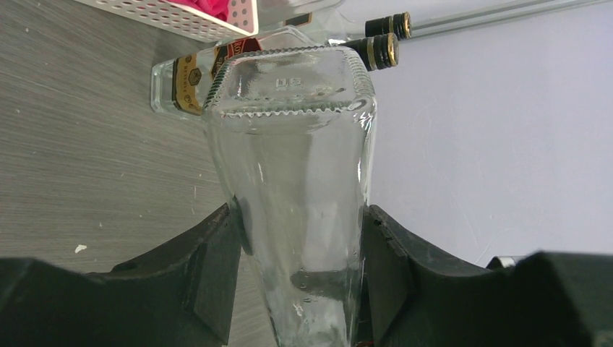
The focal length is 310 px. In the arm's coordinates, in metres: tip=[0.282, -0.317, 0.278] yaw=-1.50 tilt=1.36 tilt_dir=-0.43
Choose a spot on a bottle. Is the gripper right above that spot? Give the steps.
Bottle: at (288, 116)
Spot straight below the gripper: (15, 217)
Gap right in the image ≈ -0.055 m, after correcting for the viewing angle (in raw pixels, the point is right of the landing spot)
Gap up in the image ≈ 0.026 m
Image right, in the arm's axes = (cos(yaw), sin(yaw)) = (cos(-1.50), sin(-1.50)) = (0.071, -0.997)
Image up, in the arm's axes = (-sin(yaw), cos(yaw)) = (0.997, 0.071)
Move = gap right × image right + gap up × image up = -0.055 × (0.071, -0.997) + 0.026 × (0.997, 0.071) = (0.022, 0.057) m
New position = tip + move = (0.282, -0.317) + (0.022, 0.057) = (0.304, -0.260) m
Distance to move = √(0.022² + 0.057²) = 0.061 m
Lined up (within 0.02 m)? 0.061 ≥ 0.02, so no
